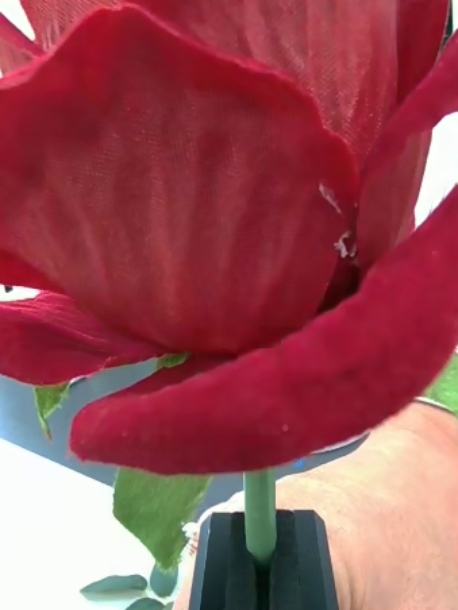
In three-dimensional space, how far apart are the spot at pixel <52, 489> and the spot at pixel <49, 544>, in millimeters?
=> 104 millimeters
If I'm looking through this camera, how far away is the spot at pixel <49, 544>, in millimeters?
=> 632 millimeters
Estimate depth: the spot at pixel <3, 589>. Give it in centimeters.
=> 58.5 centimeters
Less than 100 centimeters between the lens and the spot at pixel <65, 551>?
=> yep
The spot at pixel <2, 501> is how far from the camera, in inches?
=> 28.6 inches
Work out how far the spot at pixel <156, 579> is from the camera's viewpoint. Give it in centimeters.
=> 54.4 centimeters
